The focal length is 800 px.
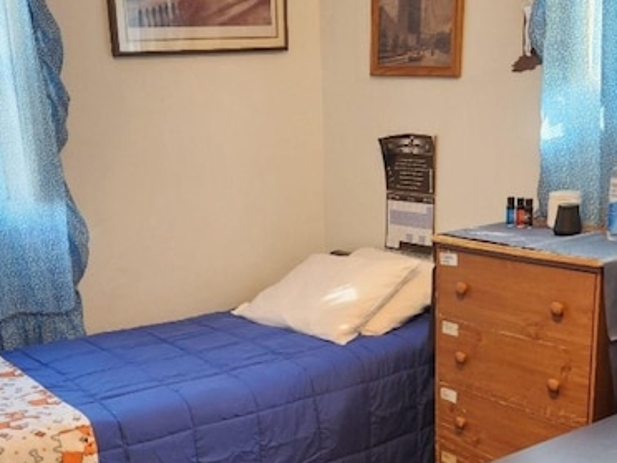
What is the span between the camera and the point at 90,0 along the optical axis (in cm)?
276

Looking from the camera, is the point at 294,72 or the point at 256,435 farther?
the point at 294,72

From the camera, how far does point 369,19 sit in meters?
3.10

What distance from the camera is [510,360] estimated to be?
2.26 metres

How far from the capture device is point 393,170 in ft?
10.1

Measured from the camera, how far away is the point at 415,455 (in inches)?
106

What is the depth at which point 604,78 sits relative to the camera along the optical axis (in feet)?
7.39

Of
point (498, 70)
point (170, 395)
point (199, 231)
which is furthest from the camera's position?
point (199, 231)

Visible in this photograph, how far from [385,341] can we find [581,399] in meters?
0.73

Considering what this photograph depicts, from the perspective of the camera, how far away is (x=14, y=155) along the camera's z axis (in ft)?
8.49

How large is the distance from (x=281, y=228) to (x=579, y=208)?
137cm

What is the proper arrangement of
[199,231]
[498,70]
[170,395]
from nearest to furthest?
[170,395] < [498,70] < [199,231]

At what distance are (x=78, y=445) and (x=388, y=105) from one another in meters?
1.73

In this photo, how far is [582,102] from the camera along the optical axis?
2330 mm

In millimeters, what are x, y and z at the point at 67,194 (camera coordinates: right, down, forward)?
(-839, -127, 2729)

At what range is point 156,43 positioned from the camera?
2.91 m

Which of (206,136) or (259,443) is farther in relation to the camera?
(206,136)

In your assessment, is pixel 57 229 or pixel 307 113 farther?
pixel 307 113

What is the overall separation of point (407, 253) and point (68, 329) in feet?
4.23

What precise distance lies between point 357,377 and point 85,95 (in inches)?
53.6

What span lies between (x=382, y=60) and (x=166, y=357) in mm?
1383

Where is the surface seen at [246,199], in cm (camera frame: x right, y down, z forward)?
(-25, -13, 324)

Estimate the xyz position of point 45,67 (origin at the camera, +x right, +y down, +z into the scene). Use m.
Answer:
(-0.88, -0.55, 2.60)
